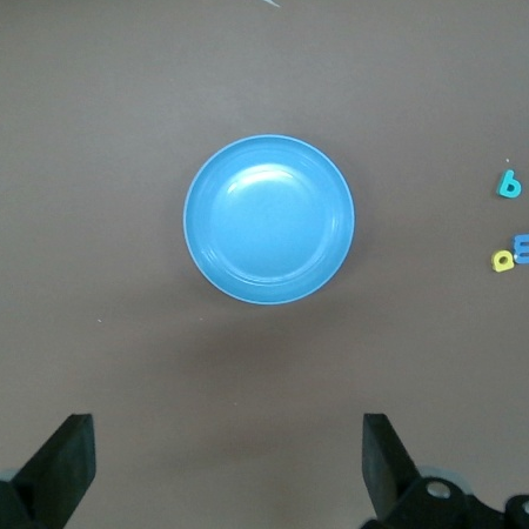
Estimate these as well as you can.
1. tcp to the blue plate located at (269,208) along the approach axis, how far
38.9 centimeters more.
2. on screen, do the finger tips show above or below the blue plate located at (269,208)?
In the photo, the finger tips are below the blue plate located at (269,208).
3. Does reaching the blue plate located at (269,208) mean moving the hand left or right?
That's right.
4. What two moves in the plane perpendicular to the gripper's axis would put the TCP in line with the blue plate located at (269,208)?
It's 2.3 centimeters to the right and 8.0 centimeters up.
